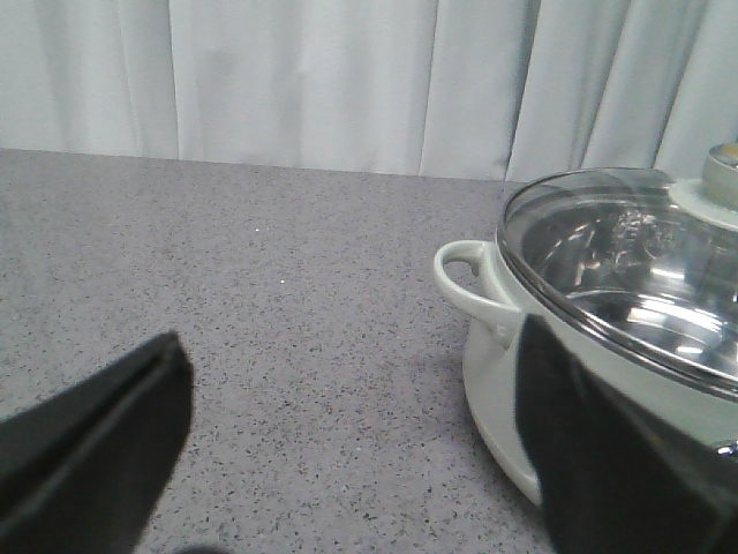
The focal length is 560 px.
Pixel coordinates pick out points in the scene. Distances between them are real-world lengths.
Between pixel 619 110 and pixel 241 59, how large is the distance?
1.529 ft

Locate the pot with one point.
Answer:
[507, 380]

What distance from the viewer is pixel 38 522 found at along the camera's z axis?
0.219ft

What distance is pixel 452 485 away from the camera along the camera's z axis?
1.106 feet

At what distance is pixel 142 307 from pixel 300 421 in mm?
186

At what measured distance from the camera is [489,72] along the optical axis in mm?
684

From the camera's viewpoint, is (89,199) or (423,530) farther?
(89,199)

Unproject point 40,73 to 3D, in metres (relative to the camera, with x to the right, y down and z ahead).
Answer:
(-0.405, -0.219, 0.702)

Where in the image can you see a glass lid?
(623, 267)

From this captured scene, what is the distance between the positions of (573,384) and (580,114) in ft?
2.223

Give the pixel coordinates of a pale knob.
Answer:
[722, 176]

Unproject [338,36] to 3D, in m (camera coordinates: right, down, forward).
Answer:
(-0.037, -0.255, 0.673)

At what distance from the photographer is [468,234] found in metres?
0.623

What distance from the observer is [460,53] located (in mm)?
674

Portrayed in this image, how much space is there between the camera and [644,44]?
2.162ft

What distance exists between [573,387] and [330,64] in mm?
652

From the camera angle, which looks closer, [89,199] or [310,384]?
[310,384]

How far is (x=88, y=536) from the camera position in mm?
76

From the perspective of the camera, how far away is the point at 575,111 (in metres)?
0.701
